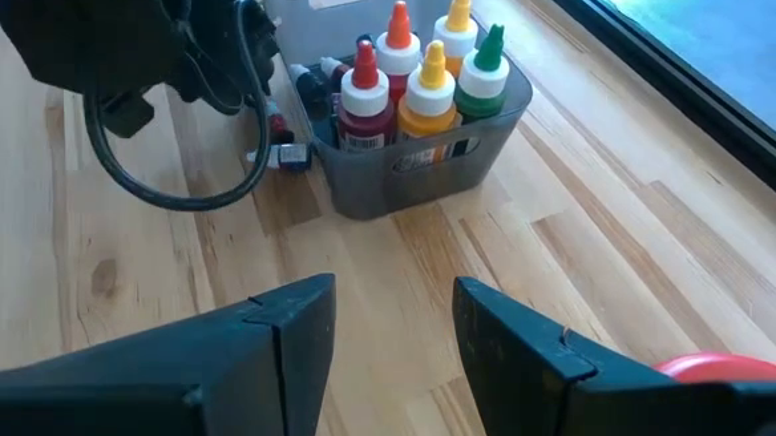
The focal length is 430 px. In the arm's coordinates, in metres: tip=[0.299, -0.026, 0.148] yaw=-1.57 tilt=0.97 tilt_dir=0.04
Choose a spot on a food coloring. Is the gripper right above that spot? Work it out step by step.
Food coloring: pixel (417, 76)
Where the gripper would land: (396, 415)
Offset right in the image ≈ 0.018 m
Offset up in the image ≈ 0.150 m
Image right, in the arm's axes = (cos(yaw), sin(yaw)) = (cos(-1.57), sin(-1.57)) = (0.001, -1.000)
Image up, in the arm's axes = (-sin(yaw), cos(yaw)) = (1.000, 0.001)
Move = offset right * image right + offset up * image up = 0.018 * (0.001, -1.000) + 0.150 * (1.000, 0.001) = (0.150, -0.018) m
Target = tip + move = (0.299, -0.026) + (0.150, -0.018) = (0.449, -0.044) m
Length of the move = sqrt(0.150^2 + (-0.018)^2) = 0.151 m
Lined up (within 0.02 m)? 0.151 >= 0.02, so no
